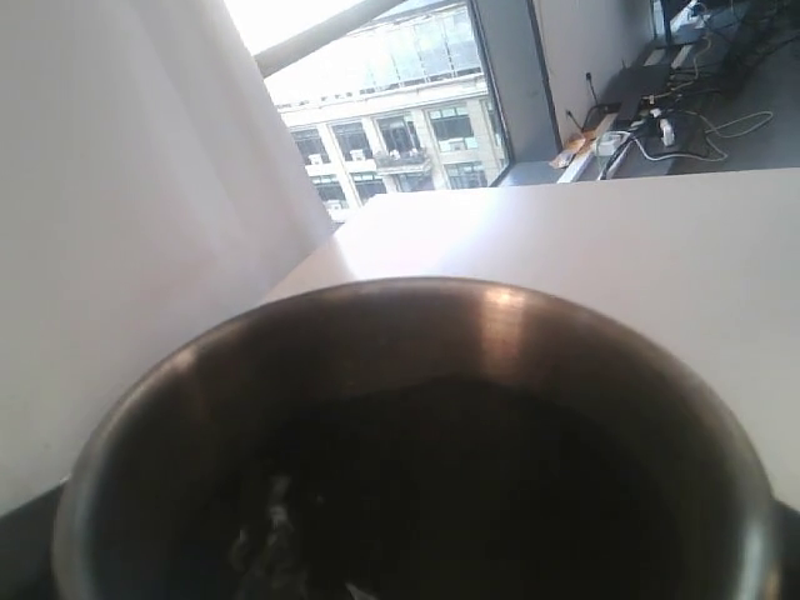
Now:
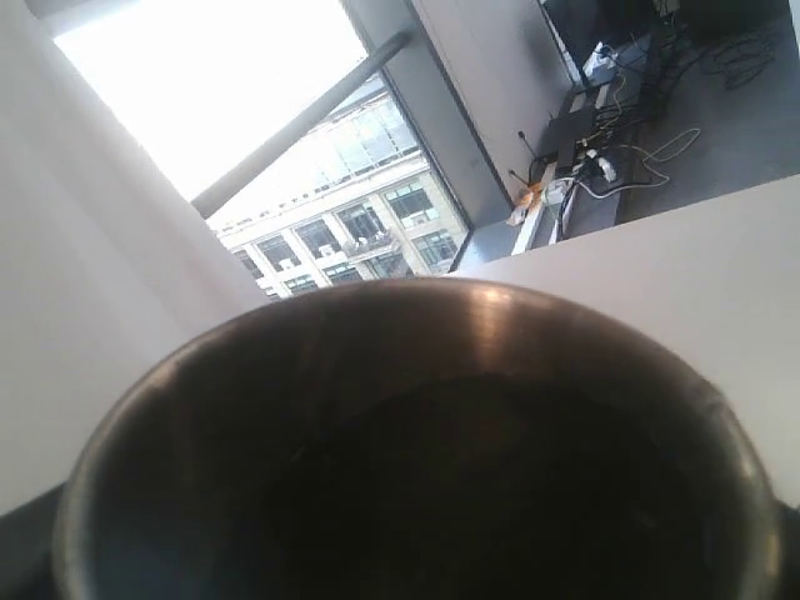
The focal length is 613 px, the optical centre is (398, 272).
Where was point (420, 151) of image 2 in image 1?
[476, 74]
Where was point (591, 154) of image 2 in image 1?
[655, 113]
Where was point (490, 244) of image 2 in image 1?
[527, 181]
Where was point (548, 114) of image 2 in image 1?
[621, 62]
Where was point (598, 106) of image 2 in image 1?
[674, 66]
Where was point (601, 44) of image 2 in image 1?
[696, 1]
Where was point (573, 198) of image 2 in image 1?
[624, 153]
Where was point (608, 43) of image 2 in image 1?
[703, 1]
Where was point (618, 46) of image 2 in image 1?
[712, 8]
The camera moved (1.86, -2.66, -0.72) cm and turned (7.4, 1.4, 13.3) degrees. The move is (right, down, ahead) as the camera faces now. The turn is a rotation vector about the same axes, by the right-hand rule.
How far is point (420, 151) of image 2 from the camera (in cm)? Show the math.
Same point in image 1: (476, 74)
Lens distortion: small
Without the rotation = (476, 74) rotated by (-7.4, -1.4, -13.3) degrees = (422, 148)
Parallax in y = 148 - 151 = -3 px, too small to triangulate
Estimated depth ≈ 232.1 cm
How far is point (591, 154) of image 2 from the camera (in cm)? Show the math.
Same point in image 1: (655, 113)
Lens distortion: small
Without the rotation = (655, 113) rotated by (-7.4, -1.4, -13.3) degrees = (598, 145)
Parallax in y = 145 - 154 = -9 px, too small to triangulate
Estimated depth ≈ 240.1 cm
